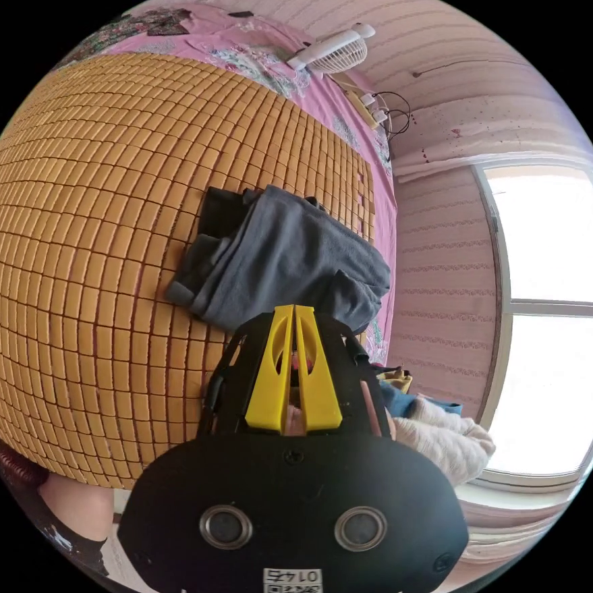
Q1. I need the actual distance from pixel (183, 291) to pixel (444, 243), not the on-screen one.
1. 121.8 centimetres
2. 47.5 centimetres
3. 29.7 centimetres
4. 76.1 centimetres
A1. 1.

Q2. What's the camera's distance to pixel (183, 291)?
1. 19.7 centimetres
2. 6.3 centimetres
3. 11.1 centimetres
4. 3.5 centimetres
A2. 1.

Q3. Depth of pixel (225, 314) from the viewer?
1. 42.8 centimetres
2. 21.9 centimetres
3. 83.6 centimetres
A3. 2.

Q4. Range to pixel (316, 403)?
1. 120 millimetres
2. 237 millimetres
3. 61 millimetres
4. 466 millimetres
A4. 3.

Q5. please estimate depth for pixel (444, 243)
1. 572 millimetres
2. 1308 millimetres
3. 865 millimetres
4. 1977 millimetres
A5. 3.

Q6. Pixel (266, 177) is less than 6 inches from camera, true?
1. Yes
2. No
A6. 2.

